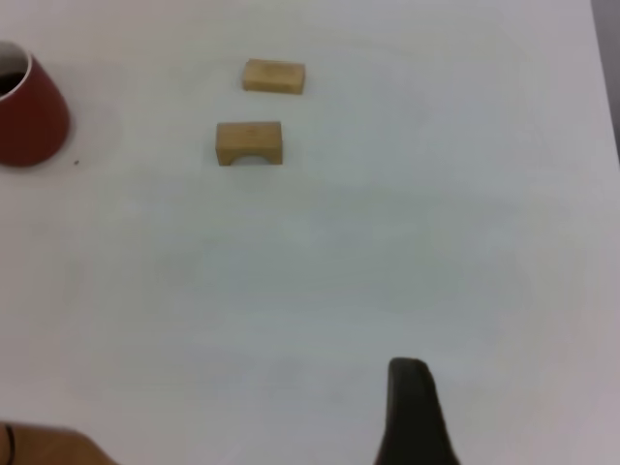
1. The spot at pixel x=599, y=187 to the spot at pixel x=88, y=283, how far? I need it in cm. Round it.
47
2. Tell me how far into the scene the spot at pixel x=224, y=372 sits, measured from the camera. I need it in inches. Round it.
19
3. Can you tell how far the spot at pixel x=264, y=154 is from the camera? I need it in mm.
553
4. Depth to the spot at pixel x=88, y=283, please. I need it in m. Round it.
0.51
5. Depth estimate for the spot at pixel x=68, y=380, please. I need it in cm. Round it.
47
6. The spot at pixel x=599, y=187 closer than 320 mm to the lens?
no
